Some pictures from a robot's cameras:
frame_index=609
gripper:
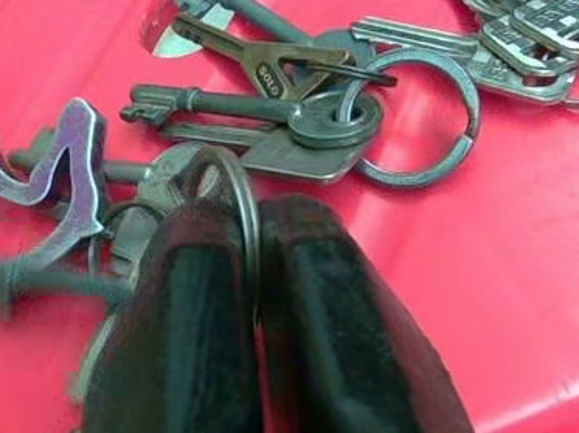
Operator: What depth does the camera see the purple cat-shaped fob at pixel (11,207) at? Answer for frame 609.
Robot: 0.156 m.
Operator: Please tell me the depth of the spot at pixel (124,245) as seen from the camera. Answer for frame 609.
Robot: 0.127 m.
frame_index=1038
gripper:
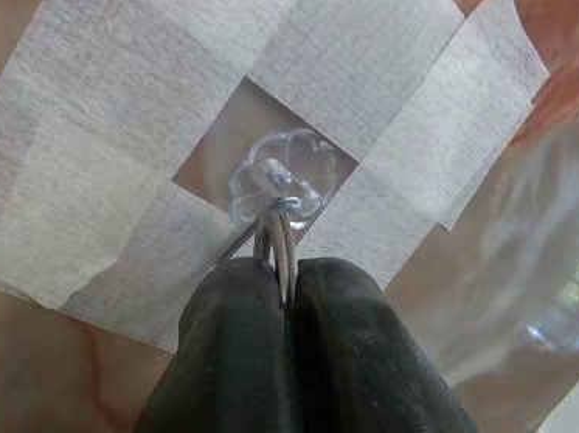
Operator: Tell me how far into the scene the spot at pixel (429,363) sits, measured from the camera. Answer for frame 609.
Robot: 0.068 m.
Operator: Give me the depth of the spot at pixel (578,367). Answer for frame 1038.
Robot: 0.218 m.
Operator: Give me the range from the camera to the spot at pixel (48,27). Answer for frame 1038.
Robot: 0.088 m.
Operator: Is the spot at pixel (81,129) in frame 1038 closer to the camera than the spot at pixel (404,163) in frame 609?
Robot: Yep.
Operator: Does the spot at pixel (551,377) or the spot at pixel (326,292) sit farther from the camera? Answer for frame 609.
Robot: The spot at pixel (551,377).
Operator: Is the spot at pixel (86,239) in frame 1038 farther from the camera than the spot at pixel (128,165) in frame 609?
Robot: Nope.
